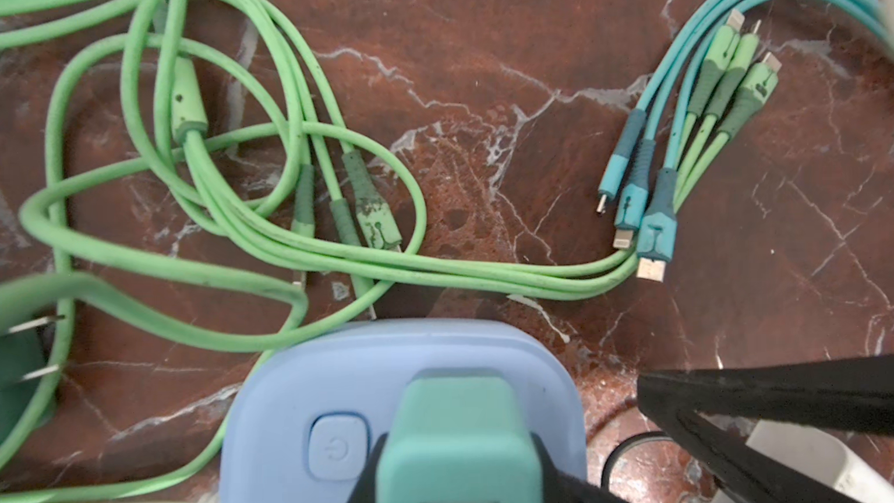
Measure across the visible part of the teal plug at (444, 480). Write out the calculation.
Real size ≈ 2.6 cm
Edges: (375, 480), (541, 480)
Size in pixels = 541 - 375 = 166 px
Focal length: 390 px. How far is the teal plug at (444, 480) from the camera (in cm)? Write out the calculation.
Depth = focal length * real size / size in pixels = 390 * 2.6 / 166 = 6.1 cm
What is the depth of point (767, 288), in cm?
15.1
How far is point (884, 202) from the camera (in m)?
0.16
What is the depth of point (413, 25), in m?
0.14
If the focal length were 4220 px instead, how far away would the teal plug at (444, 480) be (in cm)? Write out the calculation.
Depth = focal length * real size / size in pixels = 4220 * 2.6 / 166 = 66.1 cm
